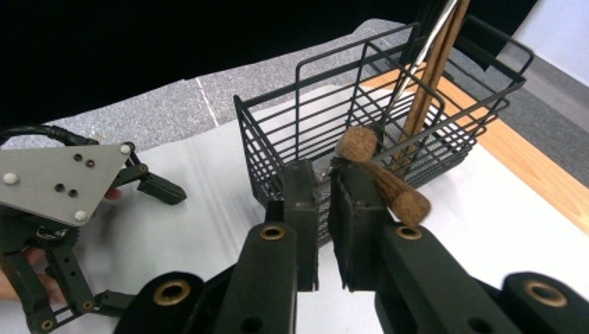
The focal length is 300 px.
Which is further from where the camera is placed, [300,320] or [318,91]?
[318,91]

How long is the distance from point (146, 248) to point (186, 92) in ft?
3.970

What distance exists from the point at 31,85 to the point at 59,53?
14.6 cm

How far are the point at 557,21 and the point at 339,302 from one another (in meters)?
1.709

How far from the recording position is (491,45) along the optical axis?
1.134m

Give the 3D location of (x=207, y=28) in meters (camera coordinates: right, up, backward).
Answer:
(-0.296, 0.474, -1.037)

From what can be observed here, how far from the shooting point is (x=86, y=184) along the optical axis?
0.178 meters

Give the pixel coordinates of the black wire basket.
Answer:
(334, 117)

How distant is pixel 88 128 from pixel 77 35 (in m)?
0.468

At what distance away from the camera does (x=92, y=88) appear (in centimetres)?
101.2

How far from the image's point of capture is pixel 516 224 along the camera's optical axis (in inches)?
11.62

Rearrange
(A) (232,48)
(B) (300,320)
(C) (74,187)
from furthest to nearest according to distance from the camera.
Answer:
1. (A) (232,48)
2. (B) (300,320)
3. (C) (74,187)

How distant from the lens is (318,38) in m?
1.305

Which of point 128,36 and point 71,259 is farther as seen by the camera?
point 128,36

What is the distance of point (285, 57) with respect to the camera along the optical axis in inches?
60.02

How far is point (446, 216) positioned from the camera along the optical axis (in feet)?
0.980

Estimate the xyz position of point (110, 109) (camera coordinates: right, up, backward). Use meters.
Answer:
(-0.786, 0.245, -1.289)

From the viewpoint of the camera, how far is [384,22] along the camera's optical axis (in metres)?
1.552
